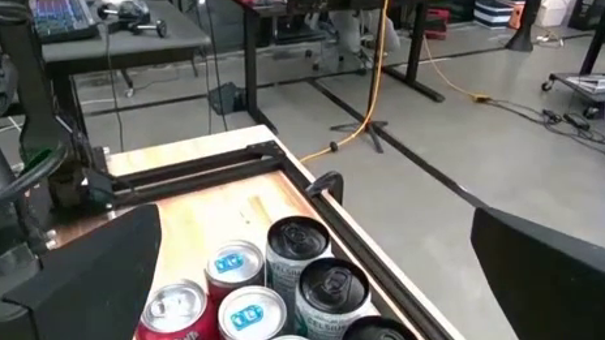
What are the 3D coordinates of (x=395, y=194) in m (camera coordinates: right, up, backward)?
(0.488, -0.128, -2.241)

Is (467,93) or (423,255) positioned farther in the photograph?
(467,93)

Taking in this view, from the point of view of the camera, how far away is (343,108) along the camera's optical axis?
3089mm

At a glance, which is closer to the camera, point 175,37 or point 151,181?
point 151,181

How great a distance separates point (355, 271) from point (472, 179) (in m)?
2.261

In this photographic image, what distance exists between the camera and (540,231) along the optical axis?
0.295 feet

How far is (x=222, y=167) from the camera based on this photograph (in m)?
0.806

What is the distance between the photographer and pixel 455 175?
2.421 m

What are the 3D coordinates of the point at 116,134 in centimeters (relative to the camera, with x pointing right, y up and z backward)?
(-113.6, 21.6, -252.1)

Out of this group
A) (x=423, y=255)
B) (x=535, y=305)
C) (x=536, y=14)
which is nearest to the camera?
(x=535, y=305)

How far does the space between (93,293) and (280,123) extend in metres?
2.802

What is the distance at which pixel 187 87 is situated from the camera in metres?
3.200

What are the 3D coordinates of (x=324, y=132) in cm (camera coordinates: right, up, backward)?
(14.0, 25.1, -277.5)

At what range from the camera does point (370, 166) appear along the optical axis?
2459mm

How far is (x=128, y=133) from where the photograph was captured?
100.47 inches

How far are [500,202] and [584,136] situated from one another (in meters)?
1.192

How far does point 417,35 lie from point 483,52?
1423 mm

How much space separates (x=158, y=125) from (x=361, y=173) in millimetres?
1321

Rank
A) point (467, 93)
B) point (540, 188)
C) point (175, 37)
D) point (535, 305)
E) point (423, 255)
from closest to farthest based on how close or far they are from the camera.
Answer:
point (535, 305) → point (175, 37) → point (423, 255) → point (540, 188) → point (467, 93)

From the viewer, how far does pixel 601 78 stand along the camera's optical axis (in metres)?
3.279

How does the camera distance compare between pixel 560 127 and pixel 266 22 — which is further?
pixel 266 22

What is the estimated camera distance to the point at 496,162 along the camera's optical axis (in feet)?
8.408

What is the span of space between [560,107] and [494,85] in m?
0.535
